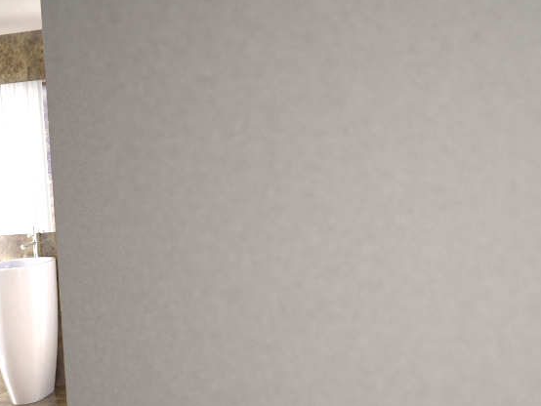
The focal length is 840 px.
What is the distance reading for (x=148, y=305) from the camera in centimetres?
163

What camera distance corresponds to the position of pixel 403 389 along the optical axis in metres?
1.49

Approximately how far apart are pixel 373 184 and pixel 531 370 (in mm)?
384

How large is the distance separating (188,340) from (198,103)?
424mm

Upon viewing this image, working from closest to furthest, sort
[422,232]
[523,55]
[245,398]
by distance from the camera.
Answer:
[523,55], [422,232], [245,398]

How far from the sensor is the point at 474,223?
4.63 ft

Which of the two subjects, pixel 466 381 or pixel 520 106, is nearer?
pixel 520 106

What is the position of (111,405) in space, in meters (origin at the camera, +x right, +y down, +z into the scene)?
(-0.29, 0.36, 1.68)

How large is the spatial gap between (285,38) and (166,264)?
0.47 metres

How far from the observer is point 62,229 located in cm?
167

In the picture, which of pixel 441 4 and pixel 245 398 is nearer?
pixel 441 4

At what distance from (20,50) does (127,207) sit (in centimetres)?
486

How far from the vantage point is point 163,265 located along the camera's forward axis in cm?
161

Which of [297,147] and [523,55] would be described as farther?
[297,147]

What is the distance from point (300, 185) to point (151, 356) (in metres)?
0.43

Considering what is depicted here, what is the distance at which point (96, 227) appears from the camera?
164 centimetres

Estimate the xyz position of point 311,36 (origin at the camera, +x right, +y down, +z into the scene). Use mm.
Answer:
(70, -289, 1457)

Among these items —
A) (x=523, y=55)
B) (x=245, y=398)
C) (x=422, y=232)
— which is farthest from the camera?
(x=245, y=398)

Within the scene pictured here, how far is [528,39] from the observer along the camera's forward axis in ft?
4.39

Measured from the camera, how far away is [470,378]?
1.45 m

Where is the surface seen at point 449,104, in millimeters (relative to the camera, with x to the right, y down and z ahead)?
(299, -161, 1395)

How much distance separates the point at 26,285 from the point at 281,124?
4.68 meters

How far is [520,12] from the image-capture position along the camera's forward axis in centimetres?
134
